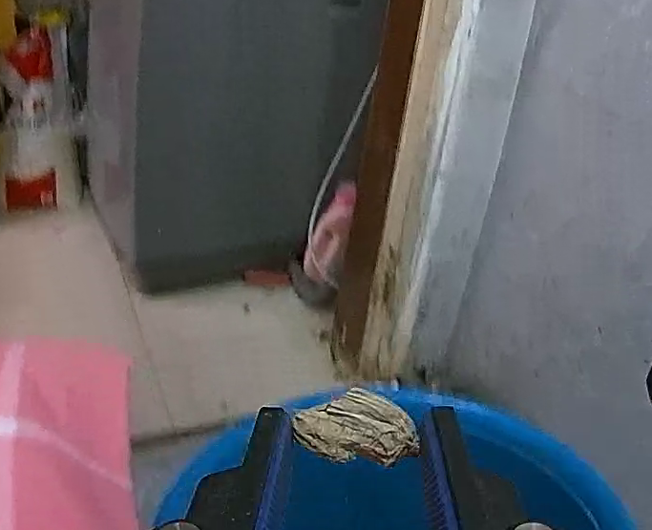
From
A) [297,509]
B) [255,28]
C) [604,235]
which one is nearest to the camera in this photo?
[297,509]

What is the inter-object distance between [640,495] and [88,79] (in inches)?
55.17

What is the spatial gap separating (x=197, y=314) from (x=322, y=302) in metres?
0.26

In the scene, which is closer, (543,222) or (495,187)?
(543,222)

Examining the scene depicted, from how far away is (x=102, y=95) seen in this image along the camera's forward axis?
1.17 meters

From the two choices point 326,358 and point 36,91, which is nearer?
point 326,358

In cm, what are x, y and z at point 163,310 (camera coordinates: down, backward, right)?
(9.0, -113.5, -32.3)

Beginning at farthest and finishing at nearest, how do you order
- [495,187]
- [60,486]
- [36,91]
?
[36,91]
[495,187]
[60,486]

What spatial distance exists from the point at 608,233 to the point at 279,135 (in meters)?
0.66

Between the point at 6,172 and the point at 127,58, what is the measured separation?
0.64m

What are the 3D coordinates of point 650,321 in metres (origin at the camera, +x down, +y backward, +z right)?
(0.068, -0.639, 0.397)

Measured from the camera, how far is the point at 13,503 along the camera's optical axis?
172mm

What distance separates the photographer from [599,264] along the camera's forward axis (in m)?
0.71

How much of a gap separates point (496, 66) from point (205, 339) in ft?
2.29

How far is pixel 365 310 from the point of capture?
3.232 feet

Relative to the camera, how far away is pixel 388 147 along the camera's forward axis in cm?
86.6

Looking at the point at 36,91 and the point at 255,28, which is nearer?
the point at 255,28

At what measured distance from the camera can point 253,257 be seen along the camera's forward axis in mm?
1239

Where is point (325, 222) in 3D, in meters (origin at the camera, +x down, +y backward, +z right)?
(-0.086, -1.201, -0.002)

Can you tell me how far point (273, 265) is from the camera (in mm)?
1273

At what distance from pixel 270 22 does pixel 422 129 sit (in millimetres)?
384

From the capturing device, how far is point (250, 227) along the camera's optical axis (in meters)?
1.19

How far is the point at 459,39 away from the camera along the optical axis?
2.428 feet
